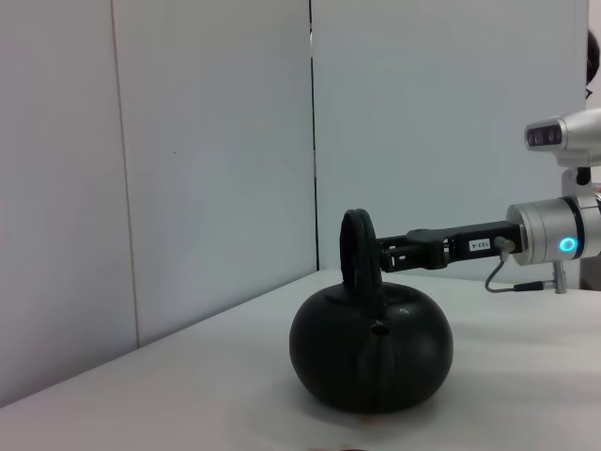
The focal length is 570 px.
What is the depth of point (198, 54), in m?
0.72
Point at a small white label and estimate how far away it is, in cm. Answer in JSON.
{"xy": [479, 244], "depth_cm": 49.0}
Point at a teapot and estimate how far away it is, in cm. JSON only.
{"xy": [372, 340], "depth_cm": 40.9}
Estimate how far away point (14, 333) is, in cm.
52.5
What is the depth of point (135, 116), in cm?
63.7
